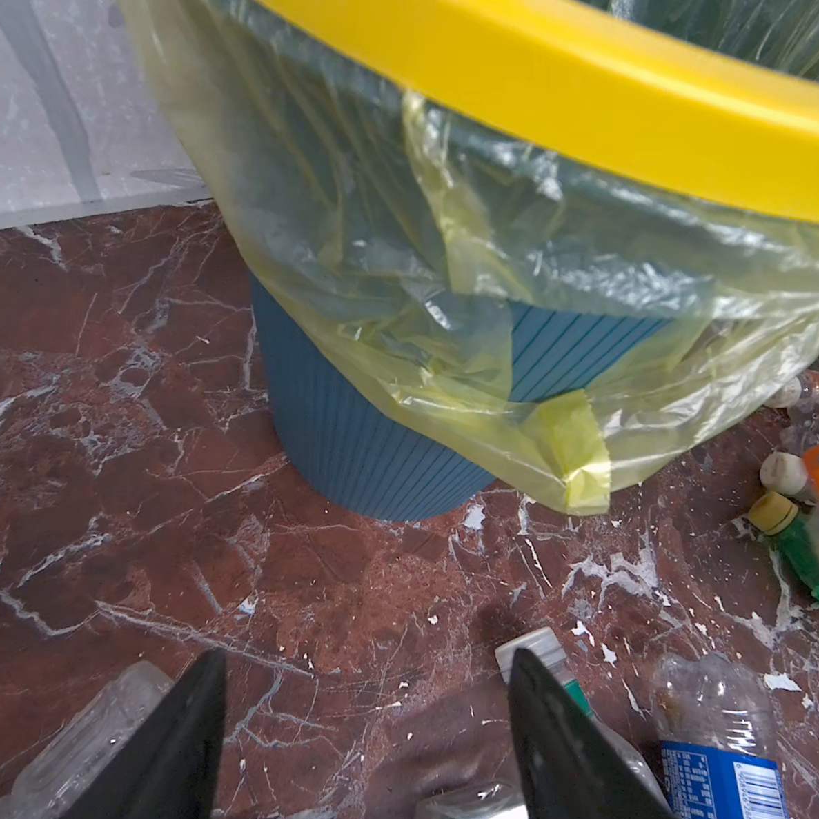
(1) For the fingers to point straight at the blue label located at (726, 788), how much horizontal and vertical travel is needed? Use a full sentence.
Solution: Pointing the fingers straight at the blue label located at (726, 788) calls for a shift of 19.5 centimeters right and 19.7 centimeters down.
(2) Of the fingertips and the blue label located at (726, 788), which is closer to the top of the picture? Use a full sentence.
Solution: The fingertips are nearer the top of the picture than the blue label located at (726, 788).
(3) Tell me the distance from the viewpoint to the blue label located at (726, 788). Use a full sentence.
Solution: The scene depth at the blue label located at (726, 788) is 25.1 centimeters.
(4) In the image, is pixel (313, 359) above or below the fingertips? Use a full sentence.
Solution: Pixel (313, 359) appears above the fingertips in the image.
